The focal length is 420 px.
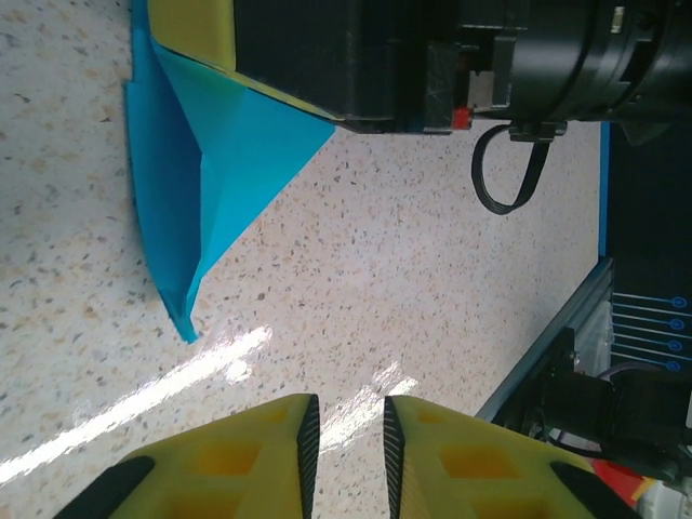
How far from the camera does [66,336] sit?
135 mm

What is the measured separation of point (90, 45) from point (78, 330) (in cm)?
9.1

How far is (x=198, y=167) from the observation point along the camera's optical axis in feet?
0.519

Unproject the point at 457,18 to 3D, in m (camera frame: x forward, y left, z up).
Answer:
(0.099, -0.026, 0.057)

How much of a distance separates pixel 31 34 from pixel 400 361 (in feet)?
0.774

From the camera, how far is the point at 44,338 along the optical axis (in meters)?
0.130

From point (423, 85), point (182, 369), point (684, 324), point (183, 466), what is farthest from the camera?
point (684, 324)

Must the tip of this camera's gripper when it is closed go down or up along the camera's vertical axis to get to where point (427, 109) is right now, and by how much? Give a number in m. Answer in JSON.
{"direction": "up", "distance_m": 0.074}

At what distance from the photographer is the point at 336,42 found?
0.363ft

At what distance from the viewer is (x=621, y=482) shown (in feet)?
1.732

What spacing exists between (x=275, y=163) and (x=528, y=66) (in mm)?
103

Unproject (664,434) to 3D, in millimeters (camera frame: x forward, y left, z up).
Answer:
(343, -262, -144)

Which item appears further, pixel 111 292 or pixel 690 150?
pixel 690 150

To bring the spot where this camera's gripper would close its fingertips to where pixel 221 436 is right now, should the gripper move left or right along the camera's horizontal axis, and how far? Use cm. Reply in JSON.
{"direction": "left", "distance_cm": 2.2}

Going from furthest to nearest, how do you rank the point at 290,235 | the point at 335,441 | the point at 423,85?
the point at 335,441, the point at 290,235, the point at 423,85

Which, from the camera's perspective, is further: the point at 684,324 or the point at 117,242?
the point at 684,324

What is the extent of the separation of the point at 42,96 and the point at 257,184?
7.7 centimetres

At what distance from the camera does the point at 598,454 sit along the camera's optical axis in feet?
1.320

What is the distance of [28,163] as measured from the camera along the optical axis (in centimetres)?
12.3

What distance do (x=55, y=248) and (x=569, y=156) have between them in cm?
49.0

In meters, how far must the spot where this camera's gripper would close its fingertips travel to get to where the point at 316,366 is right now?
0.127

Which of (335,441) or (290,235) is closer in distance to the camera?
(290,235)

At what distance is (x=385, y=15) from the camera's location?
0.113 m

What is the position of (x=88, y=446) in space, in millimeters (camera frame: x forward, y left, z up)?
(143, 88, -64)

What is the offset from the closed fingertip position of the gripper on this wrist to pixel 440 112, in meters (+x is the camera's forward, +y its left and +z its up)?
(0.019, -0.024, 0.073)

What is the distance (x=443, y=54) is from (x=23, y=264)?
0.134m

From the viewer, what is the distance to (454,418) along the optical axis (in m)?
0.075
